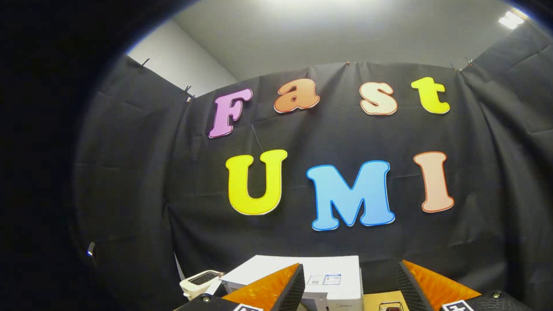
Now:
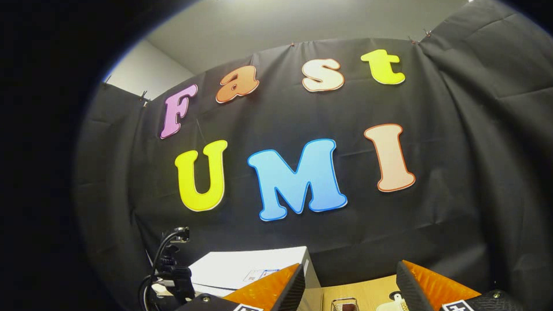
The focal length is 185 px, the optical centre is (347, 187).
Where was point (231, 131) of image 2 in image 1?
[290, 142]
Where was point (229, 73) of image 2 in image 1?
[286, 83]
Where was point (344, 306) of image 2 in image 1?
[388, 309]
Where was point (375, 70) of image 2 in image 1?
[424, 98]
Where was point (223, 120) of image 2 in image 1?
[282, 130]
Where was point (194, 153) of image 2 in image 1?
[249, 158]
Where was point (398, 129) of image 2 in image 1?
[443, 157]
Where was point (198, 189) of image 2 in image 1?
[250, 193]
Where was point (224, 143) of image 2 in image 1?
[284, 153]
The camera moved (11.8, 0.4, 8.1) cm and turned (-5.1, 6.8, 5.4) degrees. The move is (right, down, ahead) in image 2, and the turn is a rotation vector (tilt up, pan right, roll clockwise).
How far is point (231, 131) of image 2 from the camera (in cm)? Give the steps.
Match in image 1: (290, 142)
Lens distortion: too large to triangulate
Depth ≈ 62.3 cm
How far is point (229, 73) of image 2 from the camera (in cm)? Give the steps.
Match in image 1: (286, 83)
Lens distortion: too large to triangulate
Depth ≈ 61.4 cm
